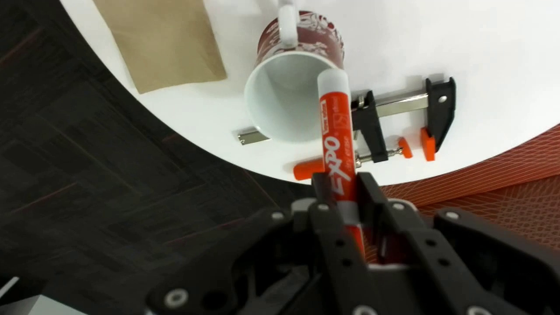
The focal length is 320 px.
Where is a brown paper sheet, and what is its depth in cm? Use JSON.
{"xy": [160, 29], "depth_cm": 32.9}
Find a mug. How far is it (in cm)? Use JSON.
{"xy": [300, 48], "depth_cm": 25.2}
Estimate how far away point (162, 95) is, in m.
0.390
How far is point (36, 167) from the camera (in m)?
1.648
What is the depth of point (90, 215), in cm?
194.0
